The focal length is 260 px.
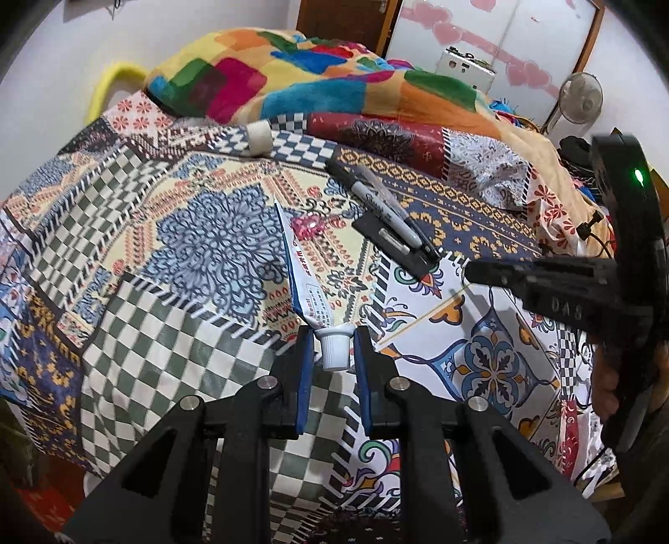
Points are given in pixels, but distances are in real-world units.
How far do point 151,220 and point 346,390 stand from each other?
0.709 ft

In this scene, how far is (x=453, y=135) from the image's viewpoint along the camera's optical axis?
0.321 meters

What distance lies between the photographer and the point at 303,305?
0.397 ft

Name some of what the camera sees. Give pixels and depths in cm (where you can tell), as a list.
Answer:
- white tape roll [258,138]: 23.3 cm
- white cabinet [464,69]: 105.3 cm
- markers [385,209]: 21.7 cm
- bright patchwork blanket [318,79]
- pink wrapper [307,226]: 20.7 cm
- standing fan [579,98]

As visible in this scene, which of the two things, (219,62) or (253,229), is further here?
(219,62)

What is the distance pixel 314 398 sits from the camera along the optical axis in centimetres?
13.7

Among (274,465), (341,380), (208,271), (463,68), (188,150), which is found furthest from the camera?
(463,68)

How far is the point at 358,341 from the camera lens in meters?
0.107

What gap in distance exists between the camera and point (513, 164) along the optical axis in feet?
1.014

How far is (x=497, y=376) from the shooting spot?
15.9 centimetres

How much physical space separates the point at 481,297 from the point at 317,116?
0.336 meters

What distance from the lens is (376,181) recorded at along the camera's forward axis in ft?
0.783

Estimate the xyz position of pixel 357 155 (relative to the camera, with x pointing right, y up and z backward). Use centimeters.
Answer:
(2.6, 13.2, -27.5)

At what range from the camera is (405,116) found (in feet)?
1.092

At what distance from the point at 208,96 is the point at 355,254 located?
47.2cm

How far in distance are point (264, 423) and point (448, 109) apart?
45.0 cm

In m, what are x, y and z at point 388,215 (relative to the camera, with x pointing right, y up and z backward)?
(0.046, 0.046, -0.214)

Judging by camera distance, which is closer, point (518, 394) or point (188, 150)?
point (518, 394)
